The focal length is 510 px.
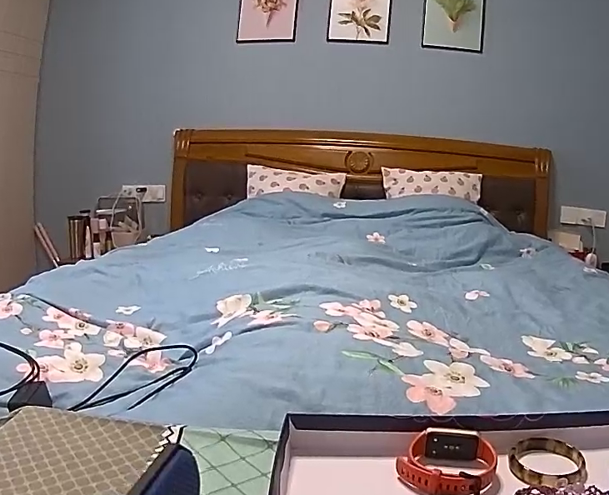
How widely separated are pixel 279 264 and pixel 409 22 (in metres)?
1.669

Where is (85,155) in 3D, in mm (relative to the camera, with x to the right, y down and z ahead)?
(-1213, -515, 2607)

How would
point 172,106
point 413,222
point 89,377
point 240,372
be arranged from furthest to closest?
1. point 172,106
2. point 413,222
3. point 89,377
4. point 240,372

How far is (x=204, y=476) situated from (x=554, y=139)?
2.409m

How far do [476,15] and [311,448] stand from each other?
7.880 feet

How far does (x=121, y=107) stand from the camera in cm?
254.3

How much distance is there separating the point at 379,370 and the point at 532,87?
6.917ft

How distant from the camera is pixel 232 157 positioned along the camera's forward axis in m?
2.394

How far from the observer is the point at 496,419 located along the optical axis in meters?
0.365

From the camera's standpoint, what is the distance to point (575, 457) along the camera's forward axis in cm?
33.7

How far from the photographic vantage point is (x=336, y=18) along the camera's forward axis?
91.70 inches

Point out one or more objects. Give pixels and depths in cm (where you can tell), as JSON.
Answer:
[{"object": "tortoiseshell bangle", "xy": [547, 463]}, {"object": "orange watch", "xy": [450, 459]}, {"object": "bed", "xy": [316, 305], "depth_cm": 89.2}]

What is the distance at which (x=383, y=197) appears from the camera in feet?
7.431

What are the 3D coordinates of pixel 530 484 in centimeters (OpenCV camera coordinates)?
(15.7, 17.0, 31.3)

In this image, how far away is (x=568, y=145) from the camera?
224.9 centimetres

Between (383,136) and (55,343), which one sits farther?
(383,136)

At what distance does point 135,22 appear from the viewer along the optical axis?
247.1cm

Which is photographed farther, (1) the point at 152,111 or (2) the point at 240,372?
(1) the point at 152,111
